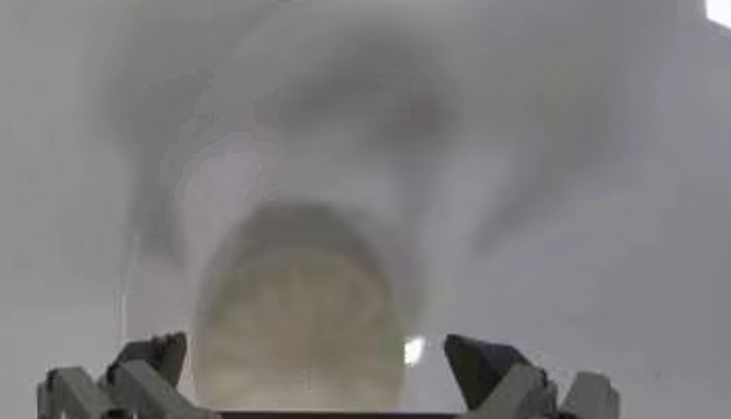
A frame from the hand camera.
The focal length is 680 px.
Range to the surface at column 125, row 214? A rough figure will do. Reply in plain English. I'd estimate 270 millimeters.
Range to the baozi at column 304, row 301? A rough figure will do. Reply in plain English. I'd estimate 272 millimeters.
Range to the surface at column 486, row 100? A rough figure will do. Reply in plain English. I'd estimate 278 millimeters.
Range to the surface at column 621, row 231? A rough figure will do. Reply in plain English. I'd estimate 289 millimeters.
